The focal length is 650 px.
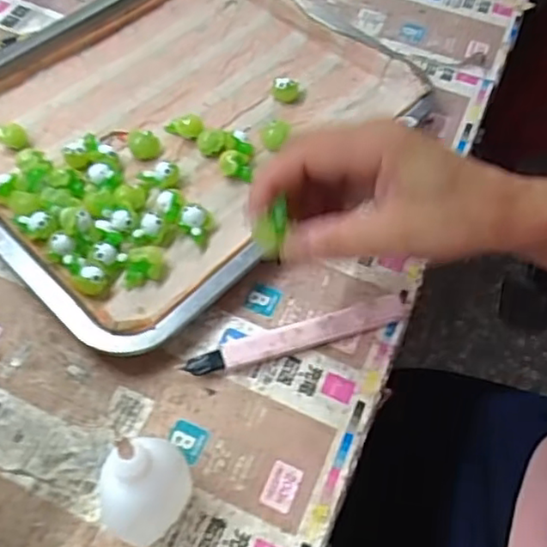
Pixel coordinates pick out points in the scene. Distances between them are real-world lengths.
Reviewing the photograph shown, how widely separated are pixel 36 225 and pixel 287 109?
0.195 metres

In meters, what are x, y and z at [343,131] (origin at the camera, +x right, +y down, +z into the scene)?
(0.033, -0.067, 0.305)

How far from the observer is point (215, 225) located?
0.422 metres

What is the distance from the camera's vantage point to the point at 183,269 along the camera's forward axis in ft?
1.336

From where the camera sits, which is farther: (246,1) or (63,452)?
(246,1)

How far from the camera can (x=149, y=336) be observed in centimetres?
36.2

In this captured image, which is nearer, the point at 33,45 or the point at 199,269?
the point at 199,269

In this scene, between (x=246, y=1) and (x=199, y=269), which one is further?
(x=246, y=1)

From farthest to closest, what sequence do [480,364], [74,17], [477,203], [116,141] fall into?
[480,364] → [74,17] → [116,141] → [477,203]

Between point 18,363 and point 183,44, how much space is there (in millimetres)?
278

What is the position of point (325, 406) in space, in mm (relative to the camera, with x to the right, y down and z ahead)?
(29, 73, 366)

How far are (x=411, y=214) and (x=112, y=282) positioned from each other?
19.2 centimetres

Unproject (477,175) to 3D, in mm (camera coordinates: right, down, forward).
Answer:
(99, -48, 315)

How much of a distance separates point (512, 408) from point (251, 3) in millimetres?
376

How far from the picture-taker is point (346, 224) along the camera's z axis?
311 mm

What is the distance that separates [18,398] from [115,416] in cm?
5.5

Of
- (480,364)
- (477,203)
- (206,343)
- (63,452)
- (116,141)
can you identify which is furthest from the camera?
(480,364)

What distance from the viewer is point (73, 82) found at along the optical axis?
48.3cm

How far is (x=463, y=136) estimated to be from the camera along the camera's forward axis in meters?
0.473

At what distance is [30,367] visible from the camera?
1.218 ft

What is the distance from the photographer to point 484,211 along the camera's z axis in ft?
0.999

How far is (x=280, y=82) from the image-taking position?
0.468 metres

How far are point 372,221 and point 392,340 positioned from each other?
108 mm
